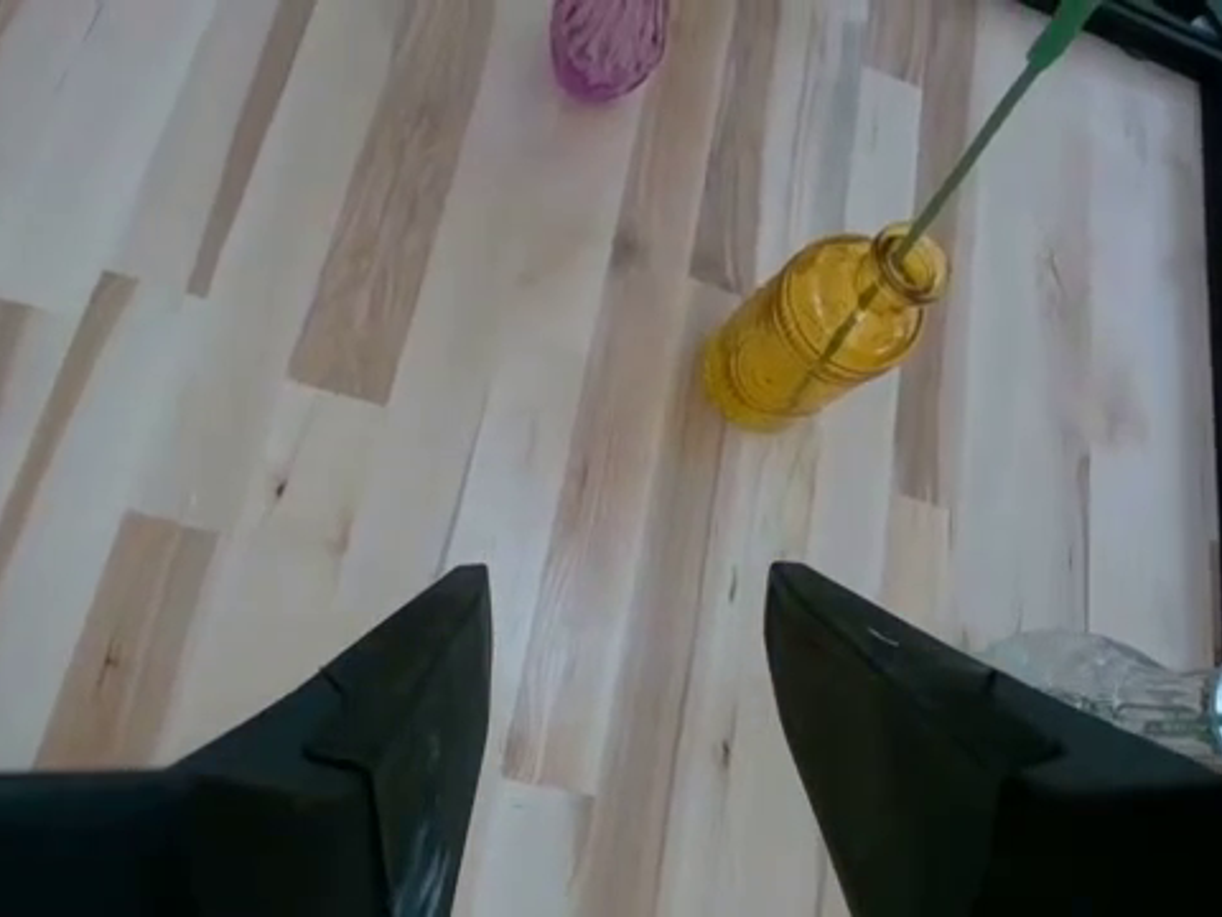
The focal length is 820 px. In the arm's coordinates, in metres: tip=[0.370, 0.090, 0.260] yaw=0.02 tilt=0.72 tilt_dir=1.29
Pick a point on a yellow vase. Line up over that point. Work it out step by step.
Yellow vase: at (823, 329)
Spot straight below the gripper: (425, 694)
Gap right in the picture ≈ 0.145 m
Gap up in the picture ≈ 0.142 m
Picture right, in the arm's axes = (cos(yaw), sin(yaw)) = (cos(0.02), sin(0.02)) = (1.000, 0.020)
Picture up, in the arm's axes = (-sin(yaw), cos(yaw)) = (-0.020, 1.000)
Move = gap right × picture right + gap up × picture up = 0.145 × (1.000, 0.020) + 0.142 × (-0.020, 1.000) = (0.142, 0.145) m
Target = tip + move = (0.370, 0.090) + (0.142, 0.145) = (0.512, 0.235) m
Distance to move = √(0.142² + 0.145²) = 0.203 m
Lined up to begin with (within 0.02 m)? 0.203 ≥ 0.02, so no
